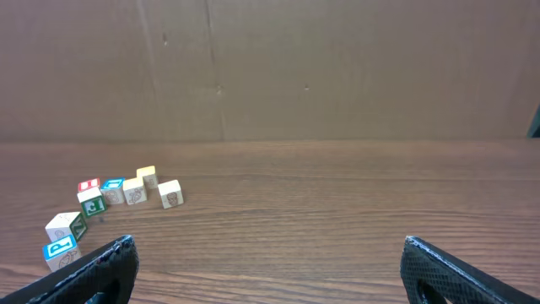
Prompt: Find: distance between gripper tips and the blue-and-white block located at (61, 252). [inches]
Response: approx. 13.1 in

